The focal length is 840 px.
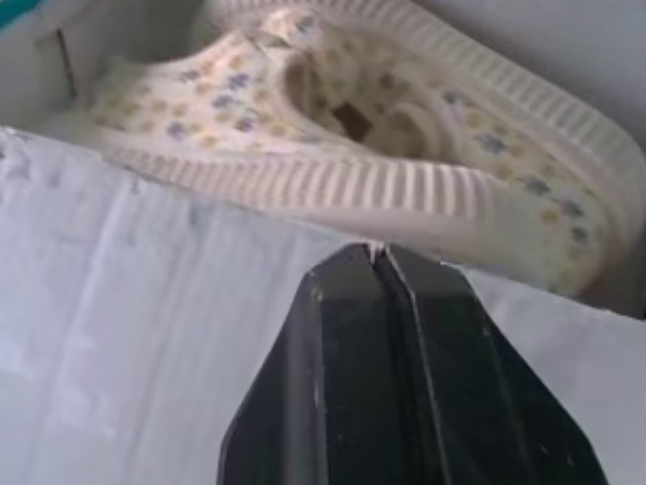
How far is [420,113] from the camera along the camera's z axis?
267 mm

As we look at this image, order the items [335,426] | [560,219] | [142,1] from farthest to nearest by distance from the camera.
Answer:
[142,1] → [560,219] → [335,426]

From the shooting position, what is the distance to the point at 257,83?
252 mm

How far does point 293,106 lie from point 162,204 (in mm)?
62

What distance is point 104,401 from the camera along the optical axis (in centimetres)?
20.4

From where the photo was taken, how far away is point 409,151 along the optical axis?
0.262 metres

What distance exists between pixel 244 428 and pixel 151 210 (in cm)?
14.0

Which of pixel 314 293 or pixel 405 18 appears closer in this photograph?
pixel 314 293

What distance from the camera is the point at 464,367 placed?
0.069m

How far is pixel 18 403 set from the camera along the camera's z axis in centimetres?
21.2

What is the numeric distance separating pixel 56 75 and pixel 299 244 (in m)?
0.136

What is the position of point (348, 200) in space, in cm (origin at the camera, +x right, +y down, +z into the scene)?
(0.6, -1.1, 21.4)

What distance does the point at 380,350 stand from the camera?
7.0cm

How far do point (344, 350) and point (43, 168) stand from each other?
16.2cm

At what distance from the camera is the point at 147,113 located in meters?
0.258

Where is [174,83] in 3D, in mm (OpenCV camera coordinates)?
(-47, -50, 262)

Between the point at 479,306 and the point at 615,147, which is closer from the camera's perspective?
the point at 479,306
